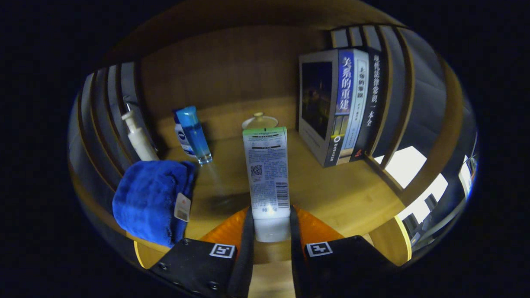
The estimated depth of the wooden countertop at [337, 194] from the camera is 21.5 cm.
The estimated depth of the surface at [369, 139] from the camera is 24.5 cm.
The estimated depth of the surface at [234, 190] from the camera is 24.7 cm.
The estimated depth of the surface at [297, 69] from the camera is 31.6 cm.
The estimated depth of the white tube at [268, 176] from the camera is 12.0 cm.
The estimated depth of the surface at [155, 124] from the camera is 33.2 cm.
